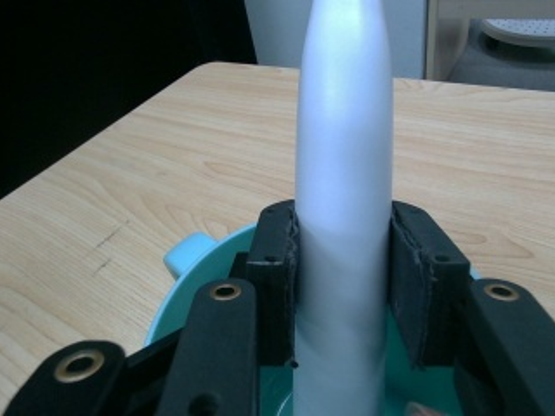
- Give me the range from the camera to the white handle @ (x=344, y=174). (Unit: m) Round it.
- 0.08 m
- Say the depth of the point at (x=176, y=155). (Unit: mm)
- 355 mm
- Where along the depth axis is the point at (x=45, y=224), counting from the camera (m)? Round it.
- 0.32 m
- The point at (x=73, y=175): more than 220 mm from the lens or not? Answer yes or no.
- Yes
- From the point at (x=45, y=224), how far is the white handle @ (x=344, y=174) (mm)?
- 312 mm
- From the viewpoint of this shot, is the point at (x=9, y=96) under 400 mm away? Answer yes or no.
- No
